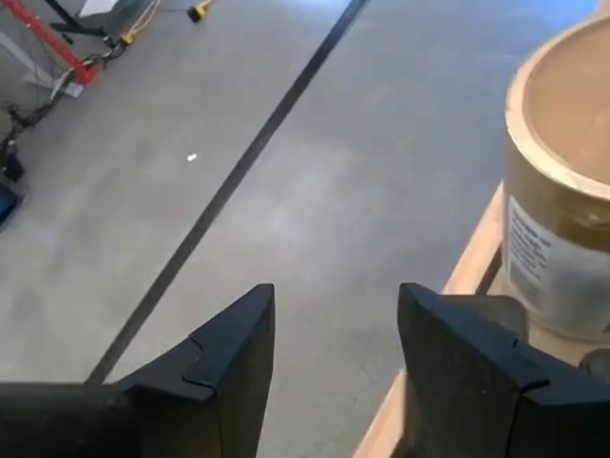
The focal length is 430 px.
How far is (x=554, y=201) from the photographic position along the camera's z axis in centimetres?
10.2

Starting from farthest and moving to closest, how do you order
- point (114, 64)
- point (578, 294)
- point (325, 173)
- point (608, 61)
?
point (114, 64) → point (325, 173) → point (578, 294) → point (608, 61)

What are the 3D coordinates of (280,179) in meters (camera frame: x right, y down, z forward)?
(-0.091, -0.177, 1.555)

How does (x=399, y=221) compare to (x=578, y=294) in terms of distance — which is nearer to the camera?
(x=578, y=294)

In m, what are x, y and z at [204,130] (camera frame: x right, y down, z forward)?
(-0.434, -0.423, 1.842)

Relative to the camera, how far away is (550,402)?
2.14 inches

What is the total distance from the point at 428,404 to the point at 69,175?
7.579ft

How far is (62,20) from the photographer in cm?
263.2

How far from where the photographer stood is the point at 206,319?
1382 millimetres

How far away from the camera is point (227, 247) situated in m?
1.493

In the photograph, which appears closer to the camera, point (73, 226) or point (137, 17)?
point (73, 226)

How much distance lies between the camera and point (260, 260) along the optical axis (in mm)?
1417

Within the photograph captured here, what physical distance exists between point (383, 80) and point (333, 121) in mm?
243

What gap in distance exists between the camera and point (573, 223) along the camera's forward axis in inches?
4.08

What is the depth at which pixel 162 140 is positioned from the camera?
1.923 meters

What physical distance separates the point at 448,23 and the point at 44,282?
1.920m

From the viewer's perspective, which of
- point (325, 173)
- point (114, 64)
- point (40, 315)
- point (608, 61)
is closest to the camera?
point (608, 61)

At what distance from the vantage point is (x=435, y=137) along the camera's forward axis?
55.49 inches

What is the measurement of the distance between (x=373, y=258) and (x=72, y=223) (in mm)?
1372

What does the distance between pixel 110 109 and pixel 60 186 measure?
0.488m

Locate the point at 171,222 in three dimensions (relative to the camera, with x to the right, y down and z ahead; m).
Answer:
(-0.519, -0.025, 1.646)

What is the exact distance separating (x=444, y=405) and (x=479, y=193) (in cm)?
128.8

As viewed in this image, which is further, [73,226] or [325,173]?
[73,226]
